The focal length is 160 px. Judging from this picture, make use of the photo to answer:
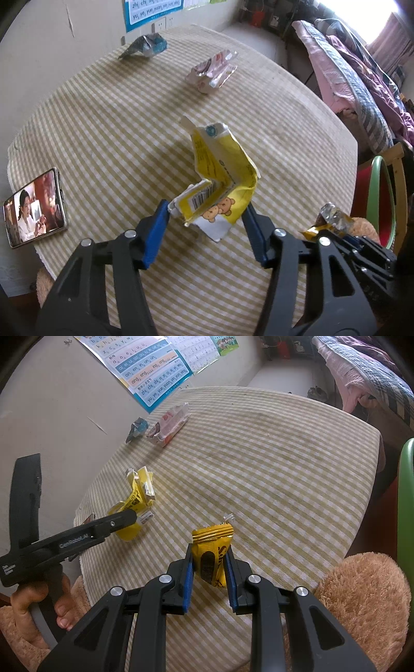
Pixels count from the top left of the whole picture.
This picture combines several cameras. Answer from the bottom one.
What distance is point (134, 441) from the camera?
360mm

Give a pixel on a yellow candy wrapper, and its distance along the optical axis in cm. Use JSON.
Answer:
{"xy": [212, 555], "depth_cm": 10.1}

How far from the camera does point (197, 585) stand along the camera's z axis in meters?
0.15

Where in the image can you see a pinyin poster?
[155,369]

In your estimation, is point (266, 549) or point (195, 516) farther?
point (195, 516)

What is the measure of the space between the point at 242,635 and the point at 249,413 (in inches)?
11.50

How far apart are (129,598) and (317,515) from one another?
162mm

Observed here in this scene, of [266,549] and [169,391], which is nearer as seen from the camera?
[266,549]

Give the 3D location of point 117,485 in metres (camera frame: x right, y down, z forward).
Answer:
(-0.194, -0.053, 0.302)

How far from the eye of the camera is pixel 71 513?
44.6cm

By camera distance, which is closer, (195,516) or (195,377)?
(195,516)

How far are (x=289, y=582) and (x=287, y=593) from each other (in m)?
0.05

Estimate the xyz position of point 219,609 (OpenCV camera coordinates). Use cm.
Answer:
(1.2, 9.3, 12.9)

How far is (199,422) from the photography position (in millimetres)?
265

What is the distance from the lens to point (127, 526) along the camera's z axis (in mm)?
161

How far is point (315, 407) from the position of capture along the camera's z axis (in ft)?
0.55

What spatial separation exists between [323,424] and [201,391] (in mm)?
322

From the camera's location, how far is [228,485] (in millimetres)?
179

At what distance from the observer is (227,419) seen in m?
0.23
